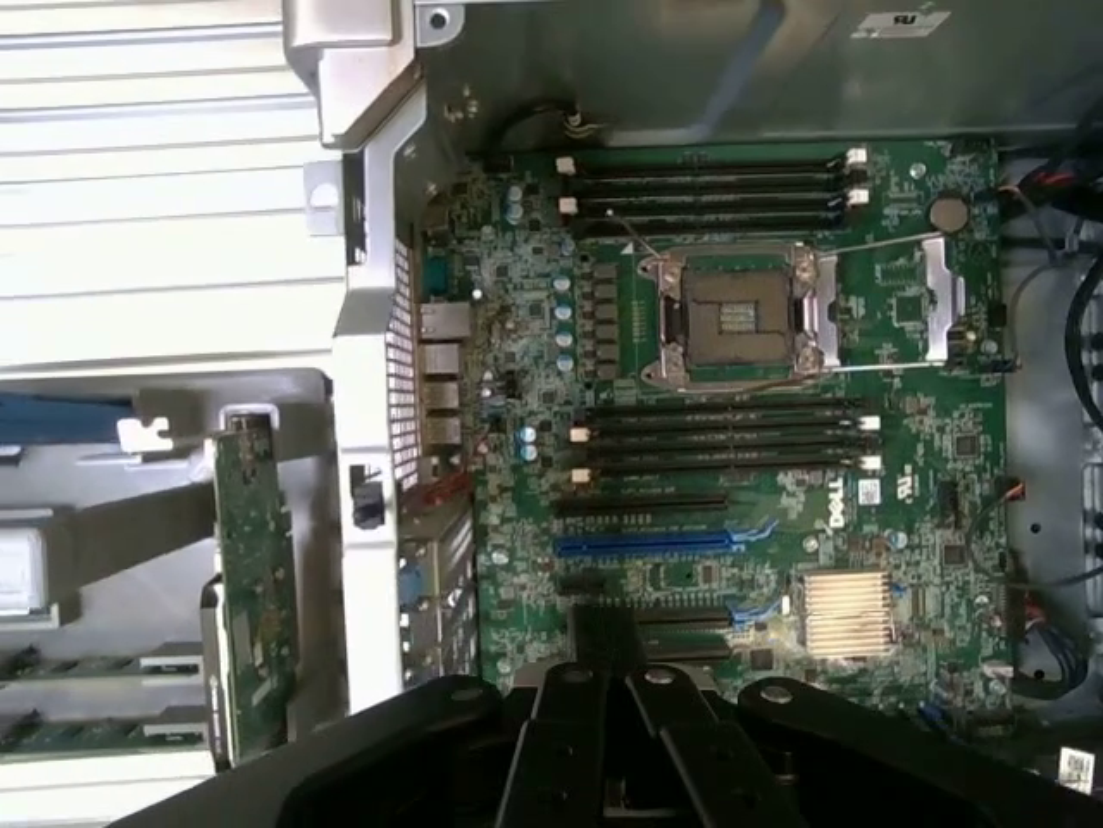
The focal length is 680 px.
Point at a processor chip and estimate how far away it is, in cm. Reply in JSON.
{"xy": [736, 311], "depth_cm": 35.4}
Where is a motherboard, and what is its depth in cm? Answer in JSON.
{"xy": [721, 404], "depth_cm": 35.4}
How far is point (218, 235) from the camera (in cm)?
37.9
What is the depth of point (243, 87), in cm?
37.7
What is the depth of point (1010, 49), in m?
0.266
